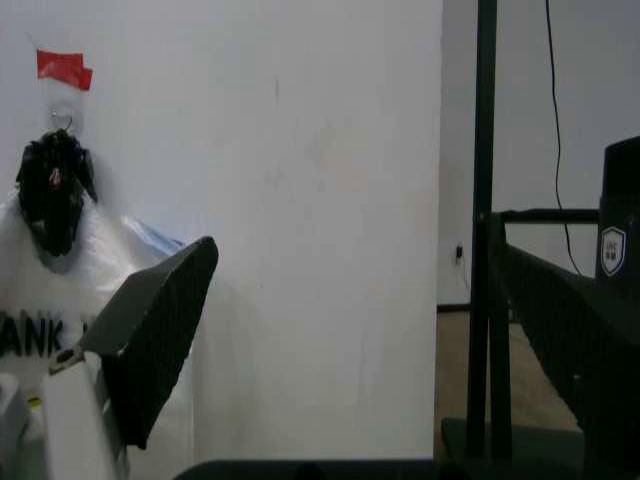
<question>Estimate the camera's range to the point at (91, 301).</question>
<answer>around 38 cm</answer>
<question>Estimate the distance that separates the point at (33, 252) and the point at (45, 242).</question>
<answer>around 2 cm</answer>
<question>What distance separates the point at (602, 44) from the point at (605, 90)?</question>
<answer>around 21 cm</answer>
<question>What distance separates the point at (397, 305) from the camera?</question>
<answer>around 49 cm</answer>
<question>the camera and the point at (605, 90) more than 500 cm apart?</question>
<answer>no</answer>
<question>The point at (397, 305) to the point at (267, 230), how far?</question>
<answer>around 21 cm</answer>
